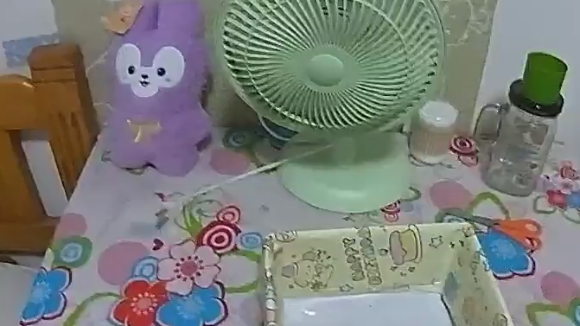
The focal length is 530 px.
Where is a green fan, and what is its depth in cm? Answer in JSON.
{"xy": [332, 32], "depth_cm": 44.0}
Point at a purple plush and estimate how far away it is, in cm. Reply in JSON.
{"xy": [159, 63], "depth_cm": 61.2}
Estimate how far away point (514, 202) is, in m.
0.66
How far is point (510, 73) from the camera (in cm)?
71.5
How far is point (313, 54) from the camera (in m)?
0.46
